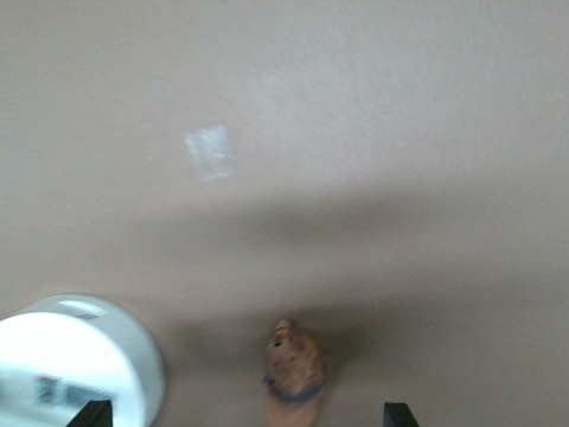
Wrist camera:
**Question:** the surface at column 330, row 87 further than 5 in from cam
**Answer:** Yes

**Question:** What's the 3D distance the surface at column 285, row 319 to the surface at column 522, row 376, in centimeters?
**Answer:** 15.3 cm

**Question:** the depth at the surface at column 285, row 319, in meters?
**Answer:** 0.288 m

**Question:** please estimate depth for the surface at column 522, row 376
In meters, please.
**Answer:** 0.283 m

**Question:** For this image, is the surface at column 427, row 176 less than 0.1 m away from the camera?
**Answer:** No

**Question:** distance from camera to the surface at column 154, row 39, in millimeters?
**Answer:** 272 mm

